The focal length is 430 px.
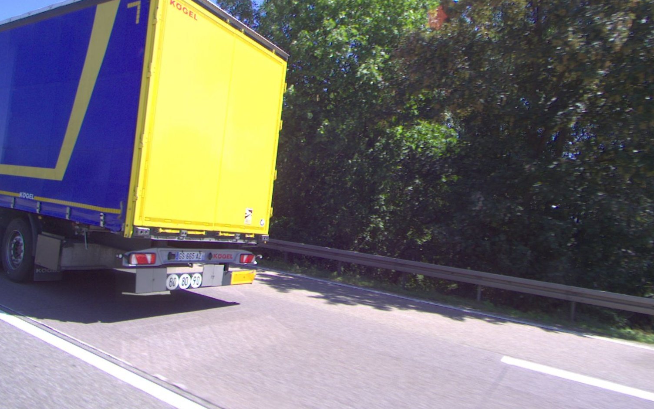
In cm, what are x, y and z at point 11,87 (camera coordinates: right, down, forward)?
(-505, -179, 684)

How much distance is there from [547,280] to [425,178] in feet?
13.1

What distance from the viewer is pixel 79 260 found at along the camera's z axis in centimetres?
542

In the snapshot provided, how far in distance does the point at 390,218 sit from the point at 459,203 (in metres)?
3.76

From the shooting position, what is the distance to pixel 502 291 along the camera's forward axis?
1175 cm

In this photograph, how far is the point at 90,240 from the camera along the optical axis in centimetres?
583

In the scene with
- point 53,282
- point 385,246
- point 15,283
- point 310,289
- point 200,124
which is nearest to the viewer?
point 200,124

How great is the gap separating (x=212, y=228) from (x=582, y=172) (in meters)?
10.5

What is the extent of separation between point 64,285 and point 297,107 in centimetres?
402

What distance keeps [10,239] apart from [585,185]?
12.1 metres

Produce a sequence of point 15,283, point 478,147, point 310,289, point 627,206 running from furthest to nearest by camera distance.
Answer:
1. point 478,147
2. point 627,206
3. point 310,289
4. point 15,283

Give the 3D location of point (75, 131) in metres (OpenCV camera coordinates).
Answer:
(-3.39, -0.94, 5.77)

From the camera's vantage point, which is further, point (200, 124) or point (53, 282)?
point (53, 282)

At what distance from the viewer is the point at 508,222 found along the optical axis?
11.4 metres

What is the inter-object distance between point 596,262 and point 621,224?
4.31 feet

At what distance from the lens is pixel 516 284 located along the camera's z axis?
32.7 ft

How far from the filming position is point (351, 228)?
13.7 meters

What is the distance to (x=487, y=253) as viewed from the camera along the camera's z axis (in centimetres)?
1087

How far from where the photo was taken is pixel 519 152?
1053 cm

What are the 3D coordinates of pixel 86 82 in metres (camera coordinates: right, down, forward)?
(-3.20, -1.56, 5.73)

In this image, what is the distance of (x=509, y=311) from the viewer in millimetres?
10158

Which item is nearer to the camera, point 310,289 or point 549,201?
point 310,289

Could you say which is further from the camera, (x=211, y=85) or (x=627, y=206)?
(x=627, y=206)
